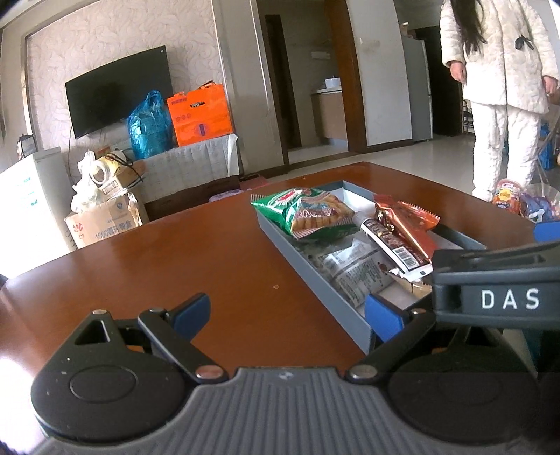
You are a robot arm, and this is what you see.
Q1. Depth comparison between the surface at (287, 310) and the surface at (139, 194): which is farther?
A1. The surface at (139, 194)

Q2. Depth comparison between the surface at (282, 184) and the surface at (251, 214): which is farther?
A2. The surface at (282, 184)

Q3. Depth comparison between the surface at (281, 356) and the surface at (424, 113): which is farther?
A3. The surface at (424, 113)

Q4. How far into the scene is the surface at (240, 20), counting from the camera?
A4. 173.6 cm

